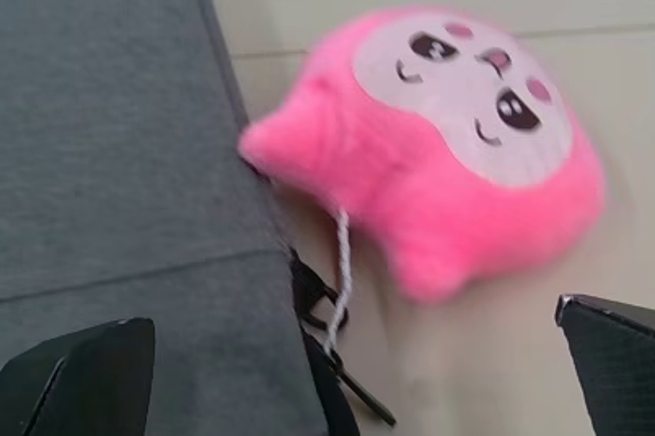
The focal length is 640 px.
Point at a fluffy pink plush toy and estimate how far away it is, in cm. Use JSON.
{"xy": [426, 129], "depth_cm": 17.0}
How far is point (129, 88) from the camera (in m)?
0.176
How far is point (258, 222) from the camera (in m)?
0.157
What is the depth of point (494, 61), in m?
0.185
